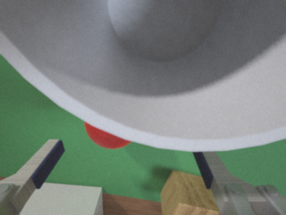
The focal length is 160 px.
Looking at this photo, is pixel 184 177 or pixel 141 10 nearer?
pixel 141 10

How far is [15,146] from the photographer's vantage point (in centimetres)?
16.3

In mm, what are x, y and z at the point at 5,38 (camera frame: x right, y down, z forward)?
(-21, -11, 24)

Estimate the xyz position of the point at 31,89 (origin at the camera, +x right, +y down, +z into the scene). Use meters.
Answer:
(-0.097, -0.015, 0.135)

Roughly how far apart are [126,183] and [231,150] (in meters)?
0.119

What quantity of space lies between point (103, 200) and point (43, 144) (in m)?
0.102

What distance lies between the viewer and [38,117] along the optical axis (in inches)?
5.78

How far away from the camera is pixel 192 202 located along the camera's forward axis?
0.139 m

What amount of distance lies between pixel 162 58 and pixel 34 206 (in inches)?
7.47

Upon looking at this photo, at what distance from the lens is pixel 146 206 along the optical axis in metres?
0.201

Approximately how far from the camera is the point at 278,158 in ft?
0.521

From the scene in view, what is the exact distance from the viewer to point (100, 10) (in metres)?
0.087

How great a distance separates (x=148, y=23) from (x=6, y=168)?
8.40 inches

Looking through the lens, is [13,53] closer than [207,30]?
Yes

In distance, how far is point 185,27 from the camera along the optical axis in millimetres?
108

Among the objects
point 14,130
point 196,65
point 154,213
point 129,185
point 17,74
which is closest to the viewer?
point 196,65

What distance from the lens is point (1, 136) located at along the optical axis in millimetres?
158

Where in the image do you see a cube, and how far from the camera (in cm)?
(187,196), 14.4 cm
